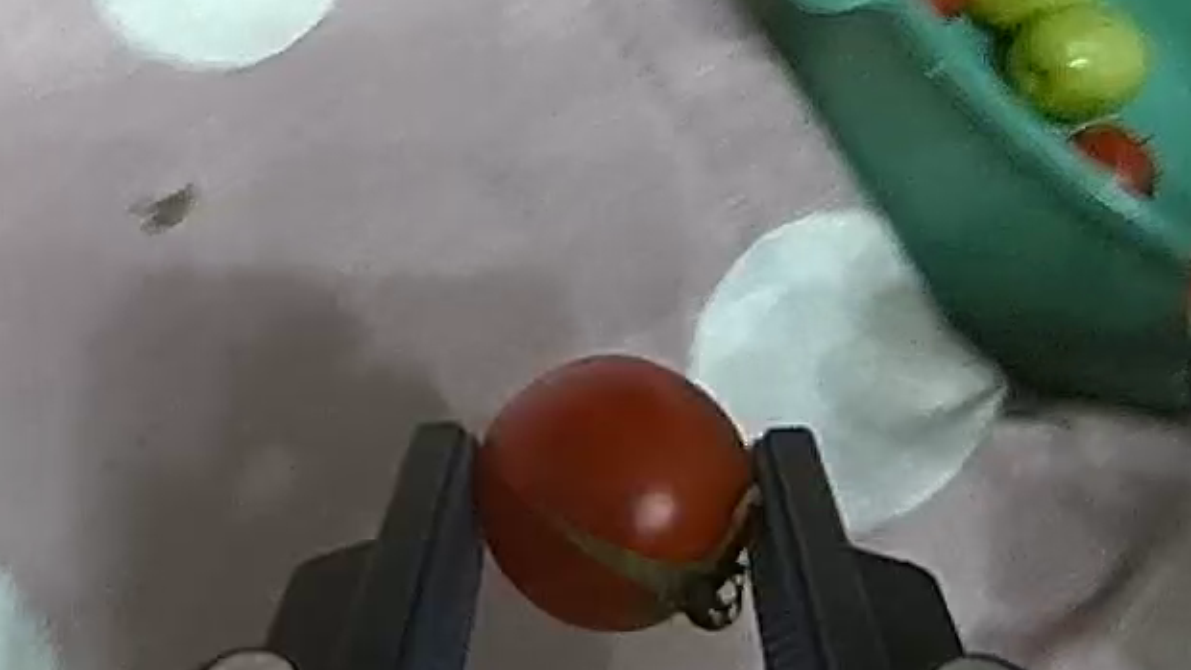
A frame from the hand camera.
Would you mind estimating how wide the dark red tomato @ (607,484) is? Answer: Probably around 0.026 m.
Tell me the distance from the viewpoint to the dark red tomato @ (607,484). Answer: I'd say 0.105 m.
